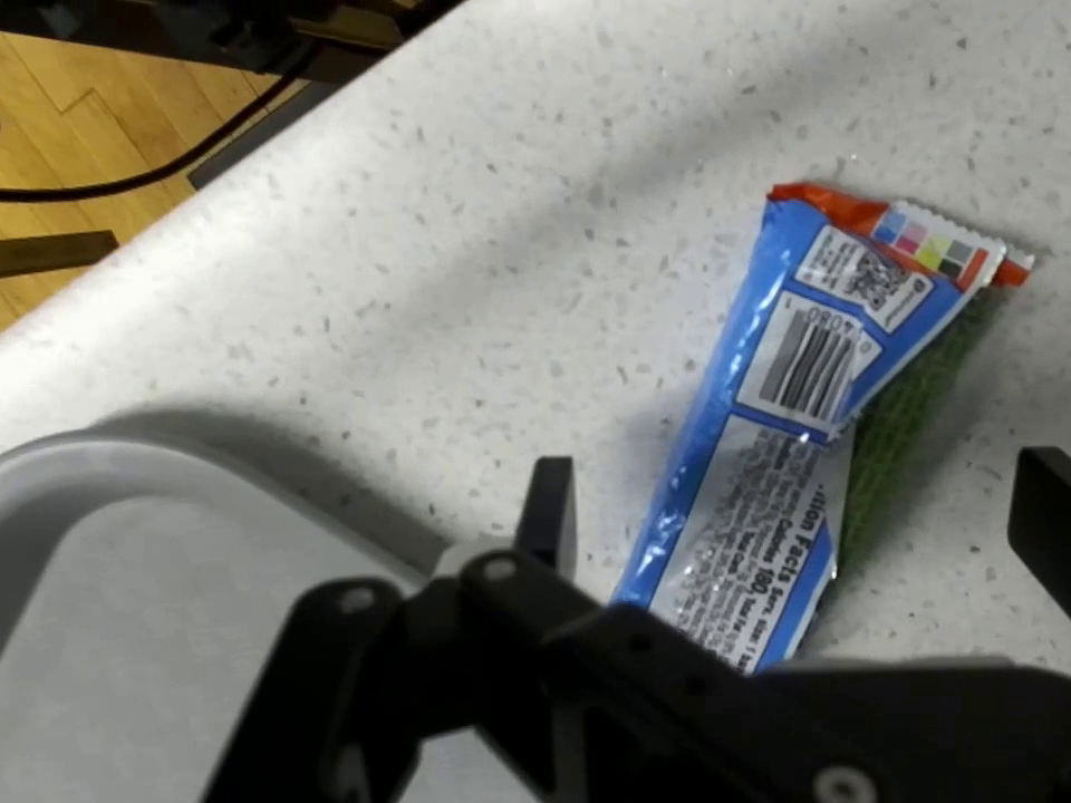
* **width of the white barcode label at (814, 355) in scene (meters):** 0.019
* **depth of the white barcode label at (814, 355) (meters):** 0.155
